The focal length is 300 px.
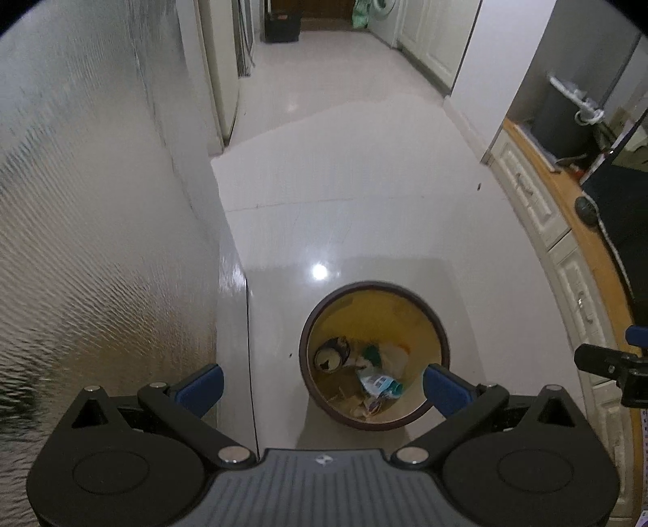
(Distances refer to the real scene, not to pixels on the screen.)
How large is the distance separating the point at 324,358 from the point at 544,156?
99.5cm

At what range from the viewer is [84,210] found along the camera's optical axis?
112 millimetres

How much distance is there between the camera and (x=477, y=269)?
2.777ft

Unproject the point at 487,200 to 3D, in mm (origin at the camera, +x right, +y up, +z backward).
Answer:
(620, 360, -981)

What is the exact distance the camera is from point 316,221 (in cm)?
88.2

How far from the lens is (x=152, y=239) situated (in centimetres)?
20.3

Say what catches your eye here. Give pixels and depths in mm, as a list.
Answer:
- silvery textured panel (81, 243): 112 mm
- blue-and-white wrapper (379, 383): 583 mm
- crushed dark can (330, 356): 605 mm

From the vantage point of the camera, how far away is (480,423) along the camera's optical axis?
0.071 m

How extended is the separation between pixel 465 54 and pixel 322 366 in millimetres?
1452

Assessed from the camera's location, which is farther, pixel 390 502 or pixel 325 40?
pixel 325 40

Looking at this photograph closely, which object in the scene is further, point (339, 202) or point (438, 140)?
point (438, 140)

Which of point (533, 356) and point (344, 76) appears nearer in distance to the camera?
point (533, 356)

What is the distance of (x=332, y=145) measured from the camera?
1.040m

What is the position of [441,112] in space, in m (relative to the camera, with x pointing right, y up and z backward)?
(0.595, 0.919, -1.232)

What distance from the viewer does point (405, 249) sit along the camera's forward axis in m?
0.858

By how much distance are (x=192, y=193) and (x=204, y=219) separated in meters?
0.051

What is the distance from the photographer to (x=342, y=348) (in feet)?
2.038

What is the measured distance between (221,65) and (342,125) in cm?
54.9
